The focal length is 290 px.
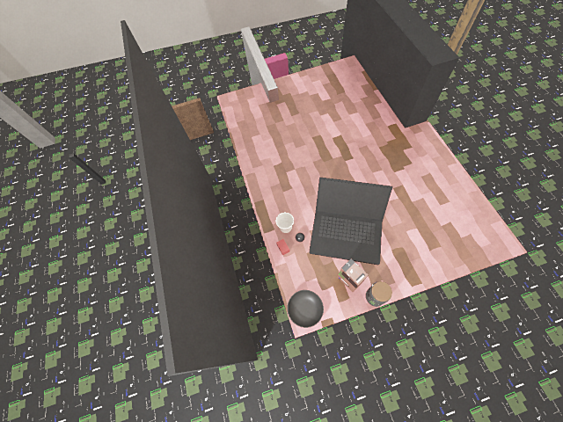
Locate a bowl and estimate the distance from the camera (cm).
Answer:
[305,309], 129.1 cm

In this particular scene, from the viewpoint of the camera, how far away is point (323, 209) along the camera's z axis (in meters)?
1.465

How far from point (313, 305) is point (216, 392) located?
1126mm

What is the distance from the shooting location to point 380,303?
119.4cm

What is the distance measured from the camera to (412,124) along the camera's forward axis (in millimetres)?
1677

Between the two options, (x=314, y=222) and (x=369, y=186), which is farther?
(x=314, y=222)

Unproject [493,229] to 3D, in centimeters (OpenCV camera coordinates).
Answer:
(101.2, 8.6, 138.9)

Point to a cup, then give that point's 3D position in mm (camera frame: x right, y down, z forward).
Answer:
(285, 221), at (20, 56, 1479)

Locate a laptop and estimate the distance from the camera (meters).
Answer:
[349,220], 1.450 meters

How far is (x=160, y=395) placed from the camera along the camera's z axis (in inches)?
75.47

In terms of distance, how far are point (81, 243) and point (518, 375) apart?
10.838 feet

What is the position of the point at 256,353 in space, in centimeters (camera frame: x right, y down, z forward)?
(-17.0, 96.8, 197.4)

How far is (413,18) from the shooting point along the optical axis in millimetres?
1471

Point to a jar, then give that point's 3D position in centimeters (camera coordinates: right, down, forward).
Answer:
[378, 294], at (39.0, 33.4, 117.0)

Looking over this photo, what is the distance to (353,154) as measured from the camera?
163.6cm

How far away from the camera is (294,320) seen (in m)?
1.254

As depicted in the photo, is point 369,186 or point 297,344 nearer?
point 369,186

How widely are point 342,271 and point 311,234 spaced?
0.282 m

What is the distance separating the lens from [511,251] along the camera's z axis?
4.389 ft

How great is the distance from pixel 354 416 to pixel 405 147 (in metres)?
1.643
